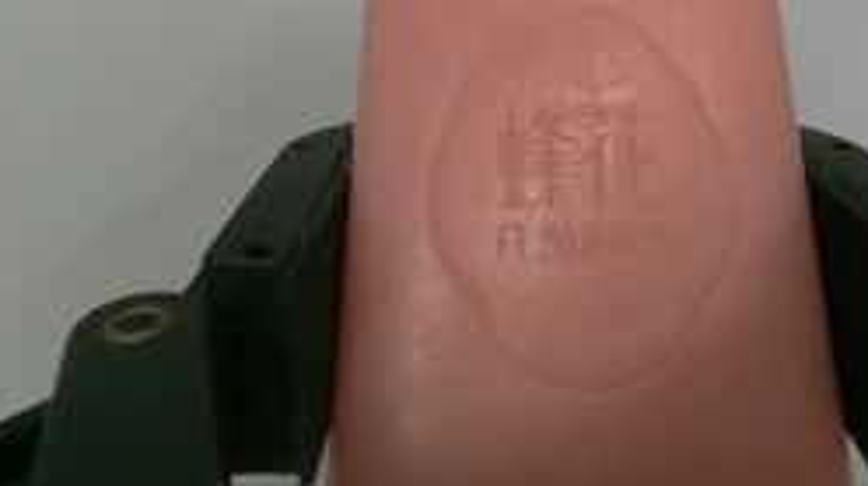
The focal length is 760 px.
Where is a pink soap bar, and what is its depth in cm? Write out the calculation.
Pixel: (589, 243)
Opposite edges: (351, 236), (810, 236)
Apparent size = 810 − 351 = 459 px
Actual size ≈ 4.9 cm
Distance from the camera = focal length × actual size / apparent size = 760 × 4.9 / 459 = 8.1 cm
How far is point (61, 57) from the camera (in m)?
0.157
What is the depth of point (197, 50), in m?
0.158
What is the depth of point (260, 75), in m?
0.155
